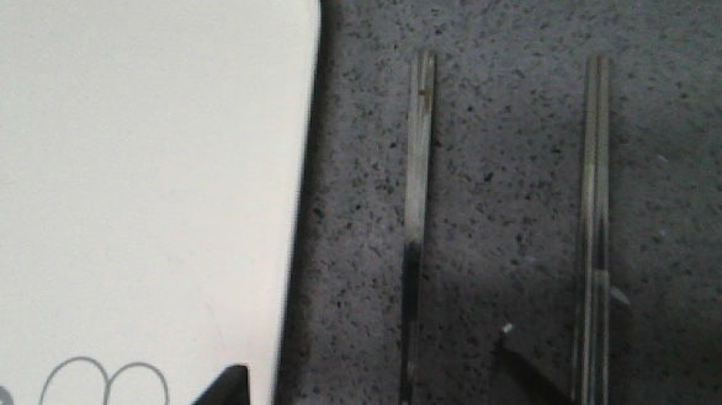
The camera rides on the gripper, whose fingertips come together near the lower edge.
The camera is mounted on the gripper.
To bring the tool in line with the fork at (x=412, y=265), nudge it right.
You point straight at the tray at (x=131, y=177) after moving 89 mm left and 12 mm up.
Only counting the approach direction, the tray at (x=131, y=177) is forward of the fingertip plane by 121 mm.
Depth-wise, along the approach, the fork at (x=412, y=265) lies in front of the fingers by 96 mm.
